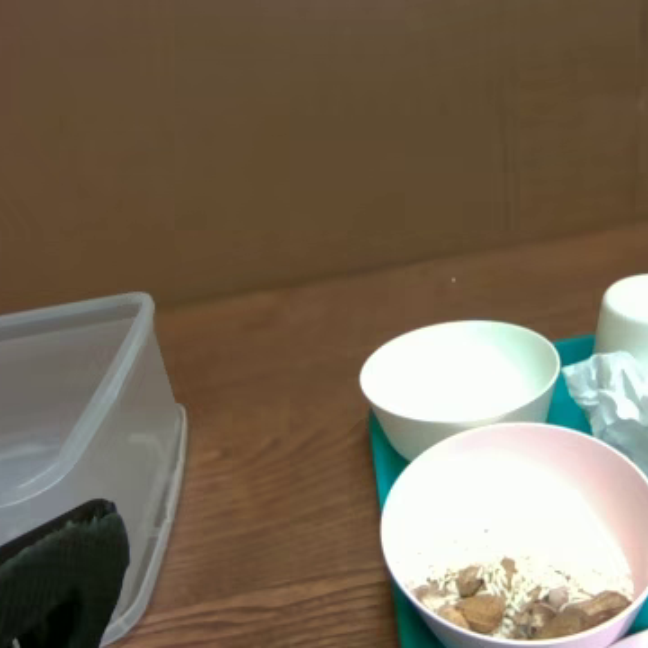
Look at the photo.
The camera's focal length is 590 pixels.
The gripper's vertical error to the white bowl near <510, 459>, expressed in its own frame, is 11.5 centimetres down.
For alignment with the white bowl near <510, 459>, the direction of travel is right.
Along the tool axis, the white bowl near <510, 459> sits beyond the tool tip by 16.1 centimetres.
